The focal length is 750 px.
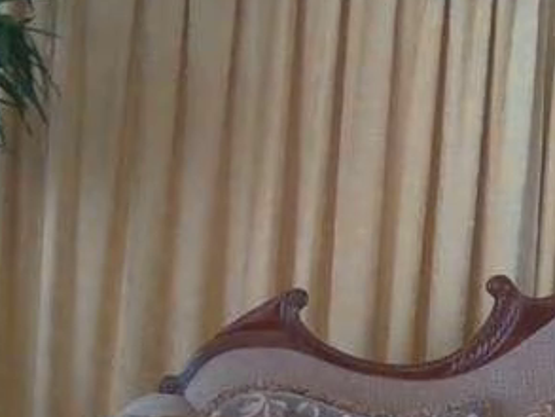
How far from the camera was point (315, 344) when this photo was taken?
6.607 ft

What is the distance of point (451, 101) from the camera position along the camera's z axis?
2547 mm

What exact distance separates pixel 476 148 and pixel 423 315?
602mm

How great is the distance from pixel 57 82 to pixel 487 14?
146.8 cm

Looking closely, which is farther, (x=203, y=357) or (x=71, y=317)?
(x=71, y=317)

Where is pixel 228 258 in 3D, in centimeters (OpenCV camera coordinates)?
(-16.3, 17.6, 260.3)

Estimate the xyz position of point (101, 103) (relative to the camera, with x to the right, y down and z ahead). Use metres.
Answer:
(-0.580, -0.345, 2.648)

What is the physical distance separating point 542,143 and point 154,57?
1.358 m

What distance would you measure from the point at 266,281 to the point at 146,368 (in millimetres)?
514

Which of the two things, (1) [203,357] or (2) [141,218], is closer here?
(1) [203,357]

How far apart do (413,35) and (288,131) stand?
0.540 metres

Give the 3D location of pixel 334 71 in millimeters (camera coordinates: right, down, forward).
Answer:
(201, -464, 2605)

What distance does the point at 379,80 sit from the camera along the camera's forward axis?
2585 millimetres

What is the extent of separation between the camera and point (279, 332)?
2.015 m

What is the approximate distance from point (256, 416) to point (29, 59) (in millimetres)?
1130

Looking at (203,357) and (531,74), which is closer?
(203,357)

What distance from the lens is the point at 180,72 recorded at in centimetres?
263.8

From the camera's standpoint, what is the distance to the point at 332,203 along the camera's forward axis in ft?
8.499

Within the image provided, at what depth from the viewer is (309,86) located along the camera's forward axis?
260.5 cm

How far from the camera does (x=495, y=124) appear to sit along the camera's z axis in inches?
99.66

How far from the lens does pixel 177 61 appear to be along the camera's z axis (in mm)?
2640
